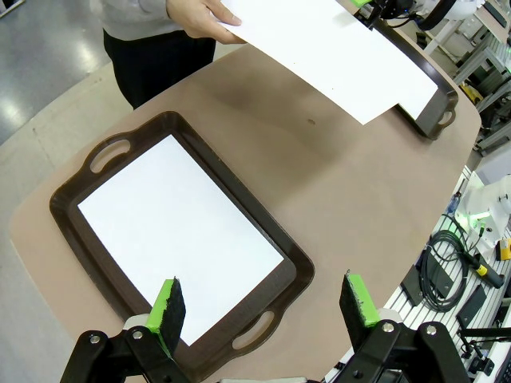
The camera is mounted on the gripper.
Tell me if the sheet near (162, 219) is wider than 10 cm.
yes

Please compute the straight-line distance between the dark brown tray near (200, 359) and the sheet near (162, 219). I need it in cm.
23.6 cm

i need the depth for the dark brown tray near (200, 359)
I need it in cm.
40.0 cm

